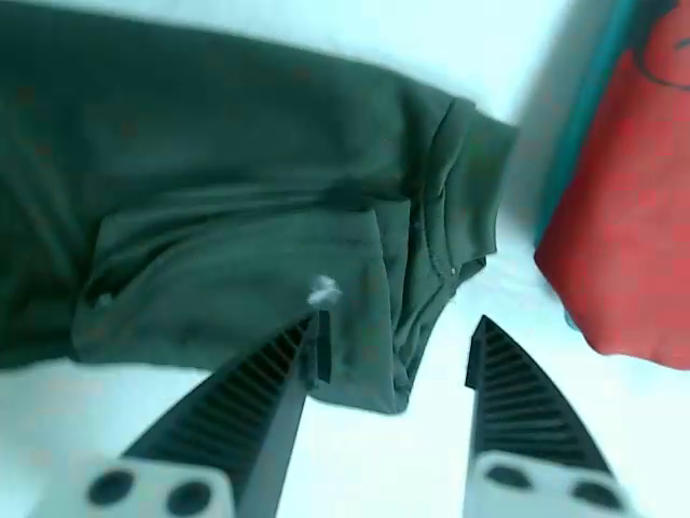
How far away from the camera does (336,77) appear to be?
17.0 centimetres

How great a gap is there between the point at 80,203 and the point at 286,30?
0.101 meters

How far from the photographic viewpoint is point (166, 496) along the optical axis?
0.070m

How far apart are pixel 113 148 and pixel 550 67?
6.27 inches

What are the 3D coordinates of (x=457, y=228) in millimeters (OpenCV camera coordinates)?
(38, -12, 181)

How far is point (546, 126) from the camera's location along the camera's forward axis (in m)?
0.180

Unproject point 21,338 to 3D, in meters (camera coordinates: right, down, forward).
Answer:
(-0.140, 0.033, 0.204)

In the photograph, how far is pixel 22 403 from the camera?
0.723 ft

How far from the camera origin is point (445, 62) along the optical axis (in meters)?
0.173

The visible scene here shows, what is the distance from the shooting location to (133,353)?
20.0cm

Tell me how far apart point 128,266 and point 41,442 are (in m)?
0.111

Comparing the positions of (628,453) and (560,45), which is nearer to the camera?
(560,45)

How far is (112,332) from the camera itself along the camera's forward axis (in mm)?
196

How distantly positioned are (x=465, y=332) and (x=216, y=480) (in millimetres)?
152

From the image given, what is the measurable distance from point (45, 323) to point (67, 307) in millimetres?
13

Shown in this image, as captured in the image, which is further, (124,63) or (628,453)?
(628,453)

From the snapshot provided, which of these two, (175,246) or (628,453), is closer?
(175,246)

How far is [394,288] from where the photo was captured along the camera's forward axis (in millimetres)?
188

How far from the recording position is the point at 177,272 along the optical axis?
18.6 cm

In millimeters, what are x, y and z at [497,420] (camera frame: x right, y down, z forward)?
(26, 30, 90)

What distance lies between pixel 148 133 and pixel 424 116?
0.327ft
